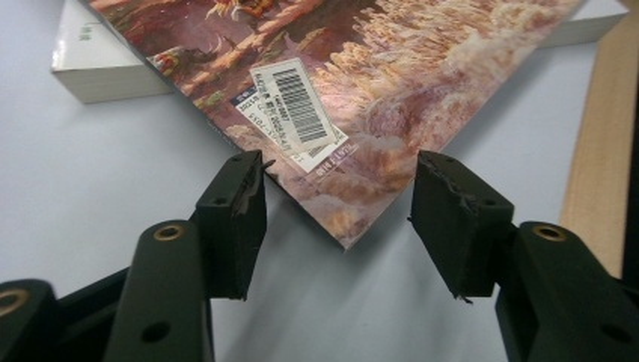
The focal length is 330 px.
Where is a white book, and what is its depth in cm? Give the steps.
Location: (98, 68)
Endpoints: (74, 93), (121, 42)
Size in pixels = sqrt((121 - 74)^2 + (93 - 42)^2) = 69 px
Actual size: about 2.7 cm
Distance from the camera = focal length * actual size / size in pixels = 330 * 2.7 / 69 = 12.9 cm
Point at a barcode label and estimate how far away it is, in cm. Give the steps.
Location: (294, 109)
Endpoints: (266, 117), (316, 95)
Size in pixels = sqrt((316 - 266)^2 + (117 - 95)^2) = 55 px
Actual size: about 1.9 cm
Distance from the camera = focal length * actual size / size in pixels = 330 * 1.9 / 55 = 11.4 cm
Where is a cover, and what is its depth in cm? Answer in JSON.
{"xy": [404, 62], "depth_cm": 12.9}
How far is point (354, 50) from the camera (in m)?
0.128
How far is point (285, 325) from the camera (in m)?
0.103
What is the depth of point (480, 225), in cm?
6.5
